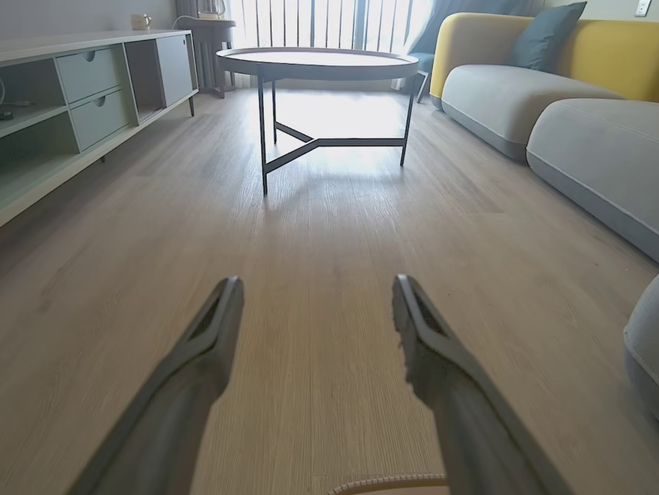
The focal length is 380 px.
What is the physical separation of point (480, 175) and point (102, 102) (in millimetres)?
1535

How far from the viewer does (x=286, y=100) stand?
112.05 inches

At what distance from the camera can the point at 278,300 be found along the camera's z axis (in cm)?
91.8

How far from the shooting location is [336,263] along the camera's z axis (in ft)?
3.460

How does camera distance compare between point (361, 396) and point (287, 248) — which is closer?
point (361, 396)

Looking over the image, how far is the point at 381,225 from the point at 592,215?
0.779 meters

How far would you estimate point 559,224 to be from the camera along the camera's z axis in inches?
49.69

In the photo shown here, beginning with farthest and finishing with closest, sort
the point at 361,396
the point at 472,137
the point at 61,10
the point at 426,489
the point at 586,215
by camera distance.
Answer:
the point at 472,137, the point at 61,10, the point at 586,215, the point at 361,396, the point at 426,489

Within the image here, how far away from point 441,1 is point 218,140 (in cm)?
234.7

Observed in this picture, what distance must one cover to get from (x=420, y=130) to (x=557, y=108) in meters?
0.880

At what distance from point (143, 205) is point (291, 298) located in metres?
0.756

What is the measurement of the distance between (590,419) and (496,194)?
0.983 m

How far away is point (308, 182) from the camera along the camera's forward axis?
60.72 inches

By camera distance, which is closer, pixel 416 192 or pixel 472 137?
pixel 416 192

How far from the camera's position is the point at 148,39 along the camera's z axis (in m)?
1.682

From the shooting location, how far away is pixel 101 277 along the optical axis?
38.68 inches

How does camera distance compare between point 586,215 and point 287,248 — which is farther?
point 586,215

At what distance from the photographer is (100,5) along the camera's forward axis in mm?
1825

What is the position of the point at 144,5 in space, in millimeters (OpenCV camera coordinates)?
(-1153, -1513, 2274)

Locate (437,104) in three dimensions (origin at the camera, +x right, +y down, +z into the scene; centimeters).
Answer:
(79.4, -106.4, 276.2)

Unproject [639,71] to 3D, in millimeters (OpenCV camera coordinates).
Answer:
(1405, -800, 1639)

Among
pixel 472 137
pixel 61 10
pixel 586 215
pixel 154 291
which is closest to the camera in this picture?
pixel 154 291

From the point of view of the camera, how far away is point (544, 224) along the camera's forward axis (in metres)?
1.261
